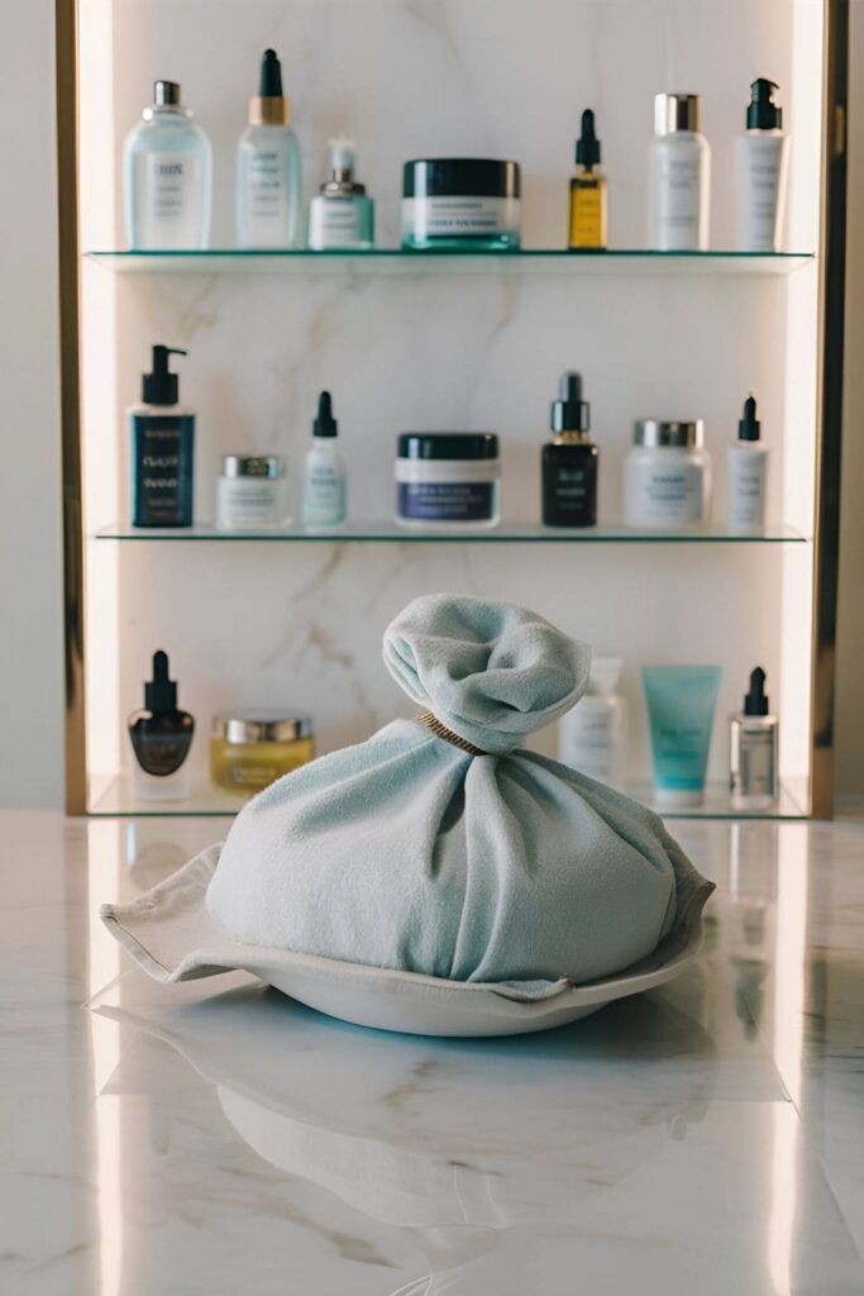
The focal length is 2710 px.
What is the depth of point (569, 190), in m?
2.078
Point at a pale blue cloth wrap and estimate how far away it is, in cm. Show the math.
Position in the image: (461, 828)
Edges: (223, 848), (654, 816)
Size in the image = √((654 − 223)² + (848 − 816)²) = 432 px
Real size ≈ 25.0 cm
Distance from the camera = focal length × real size ÷ size in the image = 2710 × 25.0 ÷ 432 = 156.8 cm
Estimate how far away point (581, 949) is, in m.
1.552
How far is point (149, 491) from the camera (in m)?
2.072
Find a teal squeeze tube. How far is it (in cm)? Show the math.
Position in the image: (681, 729)
Edges: (679, 805), (682, 666)
Size in the image = √((682 − 679)² + (805 − 666)²) = 139 px
Real size ≈ 10.8 cm
Distance from the camera = focal length × real size ÷ size in the image = 2710 × 10.8 ÷ 139 = 210.6 cm
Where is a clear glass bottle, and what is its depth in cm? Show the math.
Position in the image: (268, 168)
Edges: (268, 247), (271, 49)
Size in the image = √((271 − 268)² + (247 − 49)²) = 198 px
Real size ≈ 14.9 cm
Distance from the camera = focal length × real size ÷ size in the image = 2710 × 14.9 ÷ 198 = 203.9 cm
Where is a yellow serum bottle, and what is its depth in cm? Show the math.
Position in the image: (587, 193)
Edges: (587, 249), (588, 108)
Size in the image = √((588 − 587)² + (249 − 108)²) = 141 px
Real size ≈ 10.7 cm
Distance from the camera = focal length × real size ÷ size in the image = 2710 × 10.7 ÷ 141 = 205.7 cm
